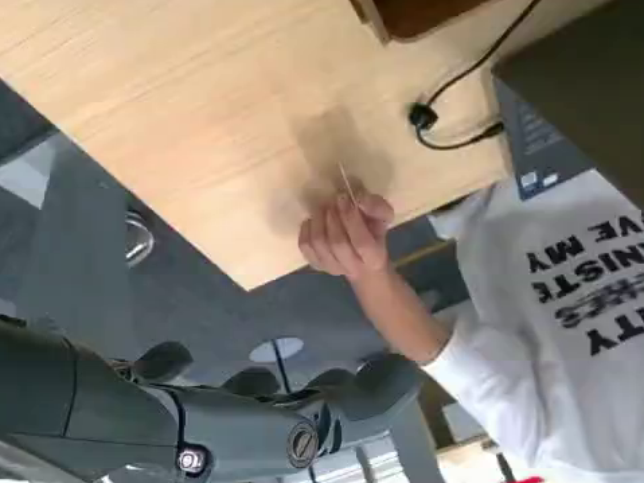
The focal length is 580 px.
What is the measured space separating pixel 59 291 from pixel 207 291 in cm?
109.0

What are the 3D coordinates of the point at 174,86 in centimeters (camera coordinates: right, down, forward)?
(-10.8, -11.2, 41.1)

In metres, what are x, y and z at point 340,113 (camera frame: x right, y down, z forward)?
(0.014, -0.108, 0.496)

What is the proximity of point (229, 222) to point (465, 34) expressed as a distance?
0.892 ft

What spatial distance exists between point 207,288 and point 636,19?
197.7 cm

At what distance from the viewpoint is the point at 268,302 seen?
8.419 ft

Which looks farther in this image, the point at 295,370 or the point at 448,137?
the point at 295,370

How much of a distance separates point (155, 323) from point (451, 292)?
155.4 cm

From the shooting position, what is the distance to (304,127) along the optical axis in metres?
0.496

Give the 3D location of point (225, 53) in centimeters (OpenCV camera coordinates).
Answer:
(-6.9, -13.3, 40.3)

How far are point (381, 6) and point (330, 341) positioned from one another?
303.3cm

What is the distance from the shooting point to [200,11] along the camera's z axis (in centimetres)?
36.7

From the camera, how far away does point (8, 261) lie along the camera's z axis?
1.725 metres

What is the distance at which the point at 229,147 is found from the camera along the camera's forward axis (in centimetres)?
48.4

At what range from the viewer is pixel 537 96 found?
0.452 meters

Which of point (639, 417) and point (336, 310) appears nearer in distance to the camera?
point (639, 417)

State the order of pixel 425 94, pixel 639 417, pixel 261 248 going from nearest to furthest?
1. pixel 425 94
2. pixel 261 248
3. pixel 639 417

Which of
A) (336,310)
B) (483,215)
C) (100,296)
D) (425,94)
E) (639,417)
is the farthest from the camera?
(336,310)

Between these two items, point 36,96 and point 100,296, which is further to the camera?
point 100,296

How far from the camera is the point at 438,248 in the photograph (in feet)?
8.792

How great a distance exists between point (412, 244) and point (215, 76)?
220.1cm

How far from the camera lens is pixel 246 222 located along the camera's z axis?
1.926 ft

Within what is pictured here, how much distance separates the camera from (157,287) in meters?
2.147
